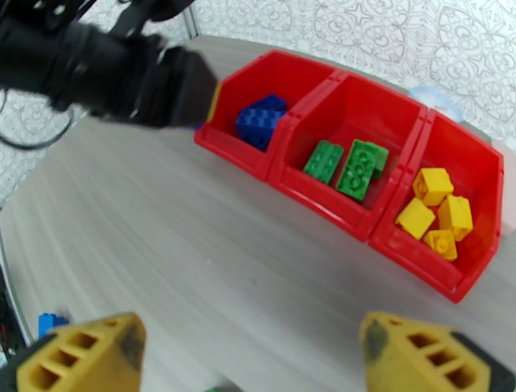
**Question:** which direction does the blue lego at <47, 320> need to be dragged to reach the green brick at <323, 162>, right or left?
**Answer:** right

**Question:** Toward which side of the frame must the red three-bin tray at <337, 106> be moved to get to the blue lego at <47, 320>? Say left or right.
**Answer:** left

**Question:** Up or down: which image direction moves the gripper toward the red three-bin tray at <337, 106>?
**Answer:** up

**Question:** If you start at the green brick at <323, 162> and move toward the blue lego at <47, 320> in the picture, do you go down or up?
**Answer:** down

